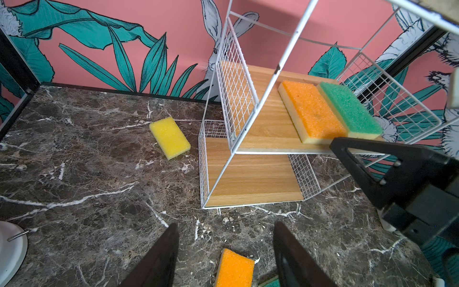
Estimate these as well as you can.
How far left or right should I steer the arm to line up with the yellow sponge?

My estimate is 15.3 cm to the left.

How far ahead of the fingertips is the yellow sponge, measured along the gripper's pointing direction?

About 34.4 cm along the axis.

Is the bottom board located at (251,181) right of the gripper or left of it?

For the bottom board, it's right.

How much further along its pointing direction must the tool tip go to reach the level of the bottom board?

Estimated 29.3 cm.

